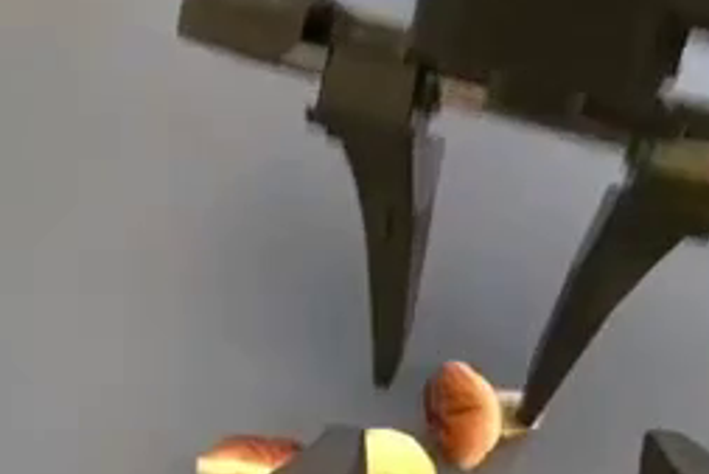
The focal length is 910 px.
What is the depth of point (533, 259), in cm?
30.7
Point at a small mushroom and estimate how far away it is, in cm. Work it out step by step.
Pixel: (469, 408)
Edge pixels: (440, 367), (495, 448)
Apparent size = sqrt((495 - 440)^2 + (448 - 367)^2) = 98 px
Actual size: about 2.5 cm
Distance = focal length * actual size / apparent size = 910 * 2.5 / 98 = 23.2 cm
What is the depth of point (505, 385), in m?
0.270
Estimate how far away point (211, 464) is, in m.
0.212
